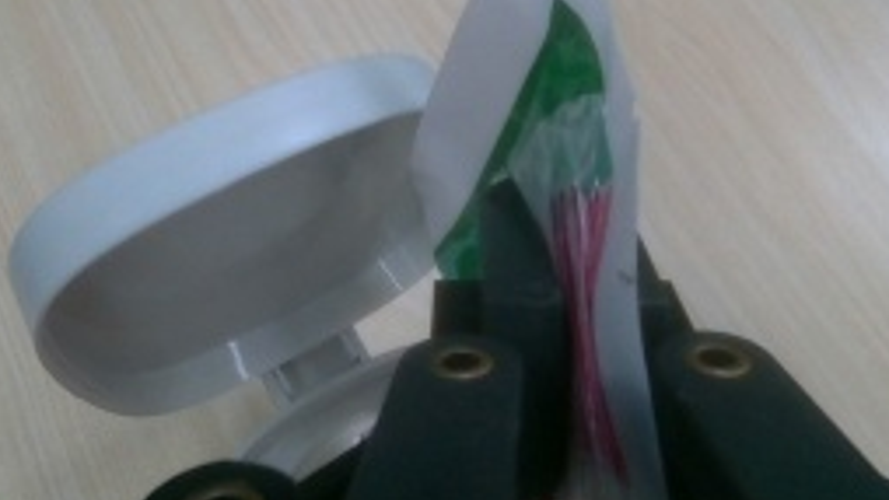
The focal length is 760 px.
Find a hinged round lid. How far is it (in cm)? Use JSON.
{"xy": [218, 250], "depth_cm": 11.2}
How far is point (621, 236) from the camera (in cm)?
7.8
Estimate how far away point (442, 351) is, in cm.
7.3
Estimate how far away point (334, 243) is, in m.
0.14
